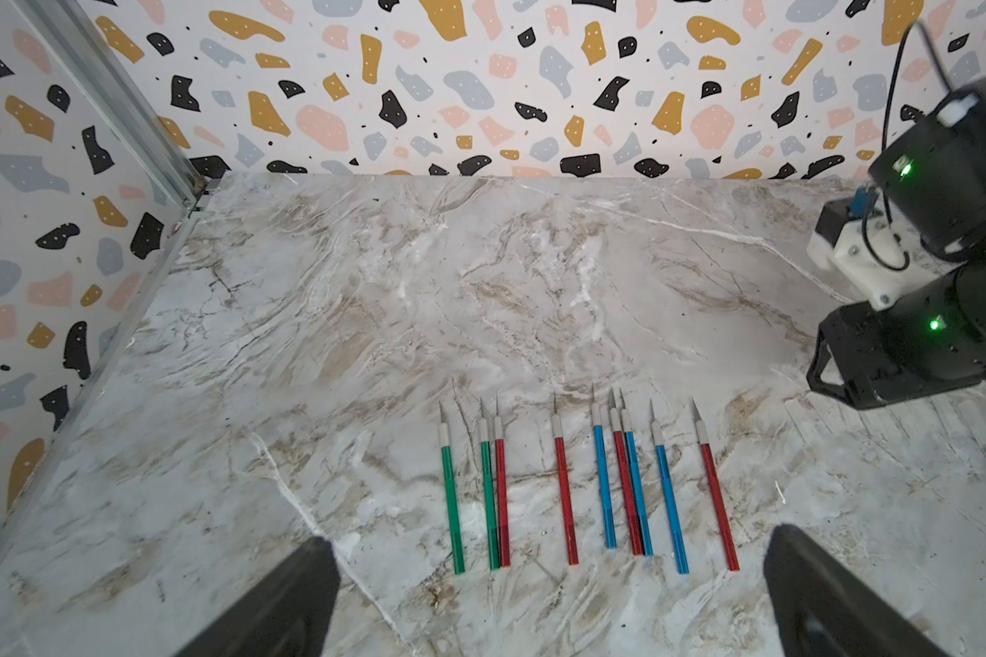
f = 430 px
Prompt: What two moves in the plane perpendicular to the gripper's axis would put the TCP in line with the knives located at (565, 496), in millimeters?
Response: Right: 18 millimeters, down: 203 millimeters.

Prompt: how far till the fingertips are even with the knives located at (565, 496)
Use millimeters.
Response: 192 millimeters.

